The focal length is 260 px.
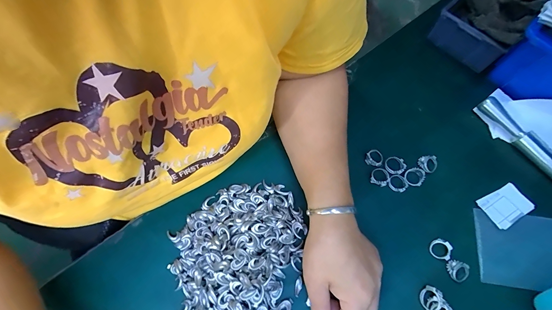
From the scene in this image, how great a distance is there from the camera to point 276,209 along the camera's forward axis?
313mm

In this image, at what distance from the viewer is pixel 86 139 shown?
0.181 metres

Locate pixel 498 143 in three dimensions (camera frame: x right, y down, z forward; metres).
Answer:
(0.292, -0.016, 0.343)

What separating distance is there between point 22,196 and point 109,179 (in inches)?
2.04

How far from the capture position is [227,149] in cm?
24.5

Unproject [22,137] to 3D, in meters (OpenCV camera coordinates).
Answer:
(-0.152, -0.011, 0.157)

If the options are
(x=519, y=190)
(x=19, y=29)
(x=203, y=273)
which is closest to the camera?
(x=19, y=29)

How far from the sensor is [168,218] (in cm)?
31.4

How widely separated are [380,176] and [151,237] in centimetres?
28.8

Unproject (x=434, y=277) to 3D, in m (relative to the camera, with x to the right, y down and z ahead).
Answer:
(0.174, 0.135, 0.287)

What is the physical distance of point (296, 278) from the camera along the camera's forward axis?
0.289 metres

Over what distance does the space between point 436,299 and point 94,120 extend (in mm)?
350

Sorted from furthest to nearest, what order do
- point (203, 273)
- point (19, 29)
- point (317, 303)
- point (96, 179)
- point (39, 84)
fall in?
1. point (203, 273)
2. point (317, 303)
3. point (96, 179)
4. point (39, 84)
5. point (19, 29)

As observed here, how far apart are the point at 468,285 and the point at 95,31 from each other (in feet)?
1.290

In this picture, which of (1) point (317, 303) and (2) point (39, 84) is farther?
(1) point (317, 303)

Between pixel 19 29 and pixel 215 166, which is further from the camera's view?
pixel 215 166

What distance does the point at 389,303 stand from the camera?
0.915 feet

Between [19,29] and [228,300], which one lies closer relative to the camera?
[19,29]

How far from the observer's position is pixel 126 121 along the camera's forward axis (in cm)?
17.5

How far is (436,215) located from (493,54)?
0.227 m

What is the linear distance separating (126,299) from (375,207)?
0.304 m

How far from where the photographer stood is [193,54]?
0.564ft

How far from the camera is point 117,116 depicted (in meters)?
0.172
